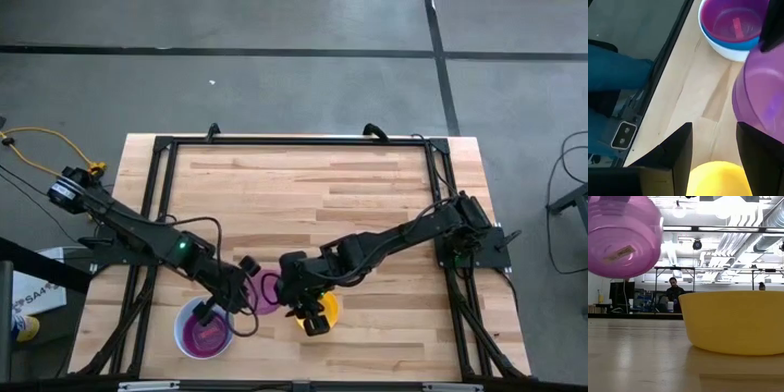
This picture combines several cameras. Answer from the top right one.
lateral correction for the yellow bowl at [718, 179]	right
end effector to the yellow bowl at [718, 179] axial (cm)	11.5
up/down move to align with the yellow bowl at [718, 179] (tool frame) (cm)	15.7 down
